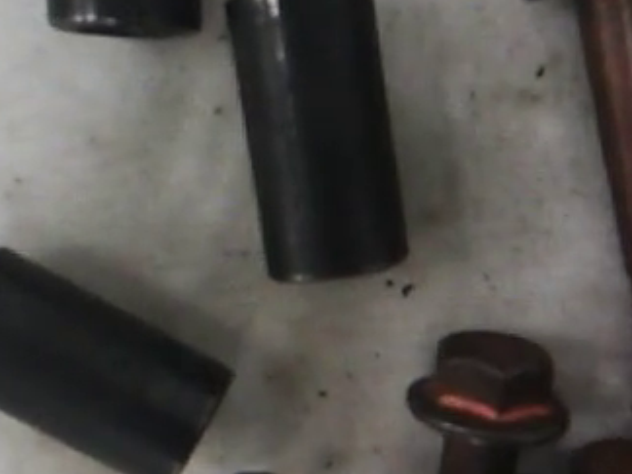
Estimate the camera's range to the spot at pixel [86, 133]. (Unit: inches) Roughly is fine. It's 5 inches away.
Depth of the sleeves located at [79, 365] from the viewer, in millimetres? The depth is 115 millimetres.
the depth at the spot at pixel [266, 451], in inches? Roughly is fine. 5 inches, roughly.
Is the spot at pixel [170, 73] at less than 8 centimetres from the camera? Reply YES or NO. NO.
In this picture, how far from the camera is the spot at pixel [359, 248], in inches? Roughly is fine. Roughly 4 inches from the viewpoint.
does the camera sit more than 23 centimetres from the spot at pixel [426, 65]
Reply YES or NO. NO.
